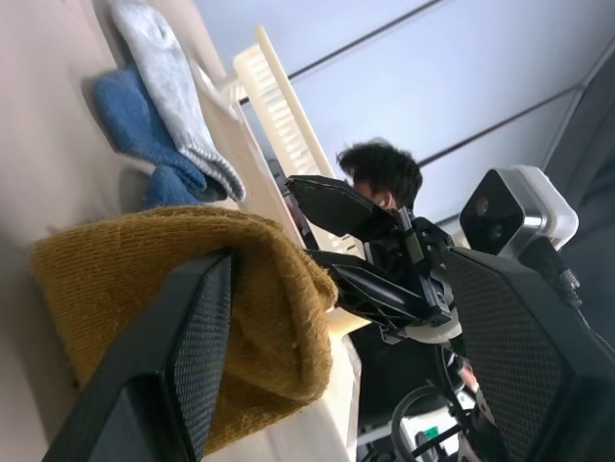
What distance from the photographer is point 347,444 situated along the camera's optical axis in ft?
1.143

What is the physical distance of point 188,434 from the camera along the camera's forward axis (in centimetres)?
6.5

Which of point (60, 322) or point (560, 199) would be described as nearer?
point (60, 322)

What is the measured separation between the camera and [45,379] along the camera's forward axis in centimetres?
10.3

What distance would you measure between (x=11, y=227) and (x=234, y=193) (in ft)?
0.566

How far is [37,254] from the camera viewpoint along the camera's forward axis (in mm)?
107

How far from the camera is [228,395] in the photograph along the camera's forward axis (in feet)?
0.364

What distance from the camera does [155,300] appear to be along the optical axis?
0.074 meters

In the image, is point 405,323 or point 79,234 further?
point 405,323

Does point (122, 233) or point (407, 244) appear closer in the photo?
point (122, 233)

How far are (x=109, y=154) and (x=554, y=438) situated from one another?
20.5 centimetres

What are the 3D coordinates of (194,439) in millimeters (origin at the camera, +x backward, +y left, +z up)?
(-68, 20, -37)

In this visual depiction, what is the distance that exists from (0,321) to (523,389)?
0.401 ft

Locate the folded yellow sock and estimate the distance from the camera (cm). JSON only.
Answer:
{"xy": [277, 318], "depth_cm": 10.3}

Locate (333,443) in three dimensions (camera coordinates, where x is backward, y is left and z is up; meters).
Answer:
(-0.312, -0.022, -0.174)

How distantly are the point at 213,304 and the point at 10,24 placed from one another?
0.555 feet

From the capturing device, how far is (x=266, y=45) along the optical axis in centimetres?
41.2

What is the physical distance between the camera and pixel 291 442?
0.236m
